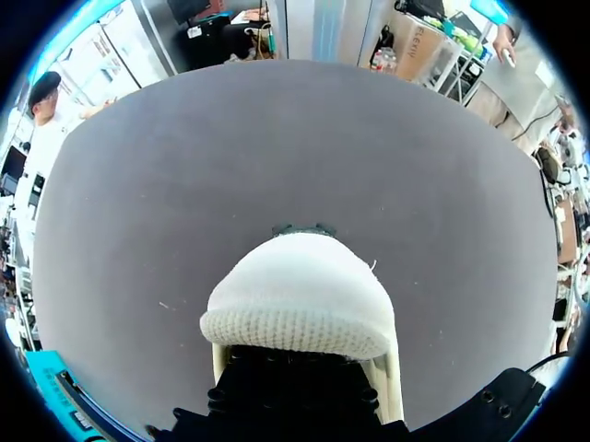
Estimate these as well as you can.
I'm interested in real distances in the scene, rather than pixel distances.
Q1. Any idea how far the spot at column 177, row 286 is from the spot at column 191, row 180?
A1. Roughly 101 millimeters.

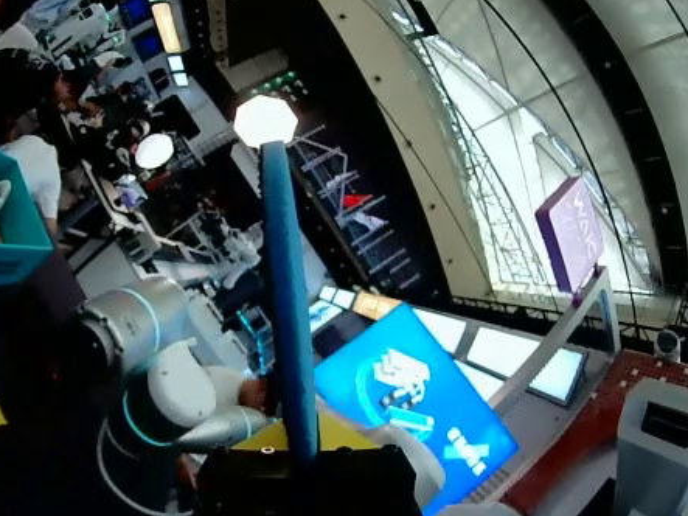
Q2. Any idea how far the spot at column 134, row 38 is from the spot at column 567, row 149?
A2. Roughly 7434 millimeters.

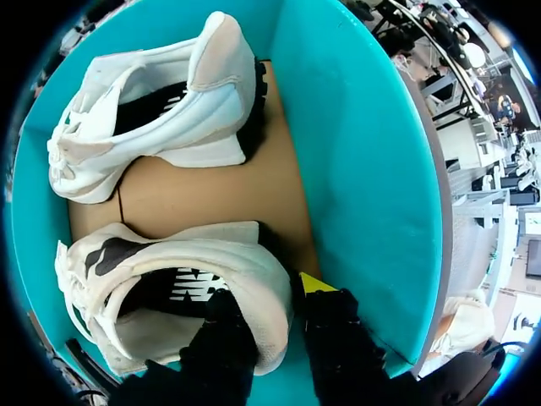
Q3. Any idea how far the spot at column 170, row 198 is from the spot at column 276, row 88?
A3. Roughly 166 millimeters.

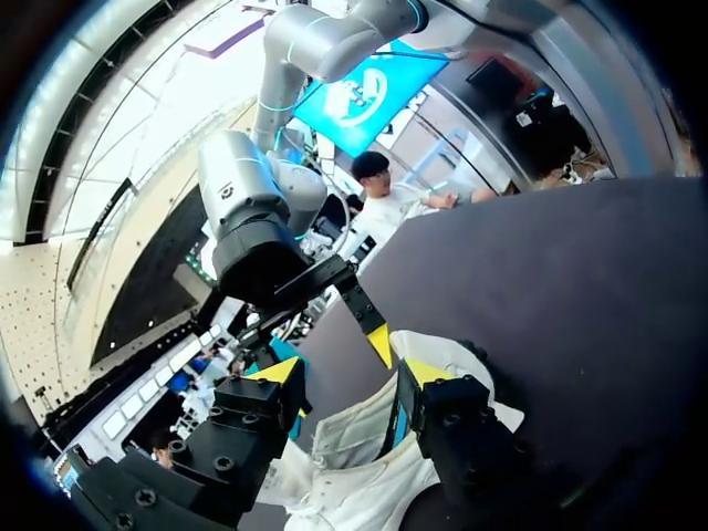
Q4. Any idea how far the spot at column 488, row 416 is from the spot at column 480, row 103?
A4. Roughly 1903 millimeters.

